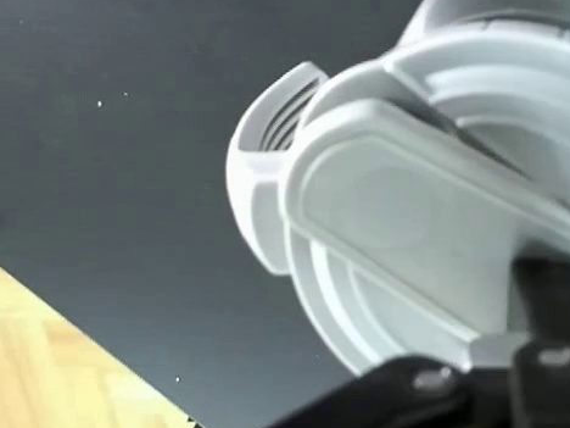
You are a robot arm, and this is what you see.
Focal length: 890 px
The camera sees pixel (413, 142) at a depth of 17 cm.
The distance between the camera and pixel (534, 71) comes out to 16 cm.
Measured in 3D, the distance from pixel (534, 59) to pixel (413, 142) is 3 cm.
The camera depth at pixel (534, 59) is 16 cm.
Of pixel (160, 335) and pixel (309, 207), the lower depth value goes to pixel (309, 207).
The estimated depth of pixel (14, 195) from the camera is 51 cm.
From the look of it, pixel (67, 354) is 156 cm from the camera.
The distance from pixel (534, 71) to pixel (309, 207) is 5 cm.
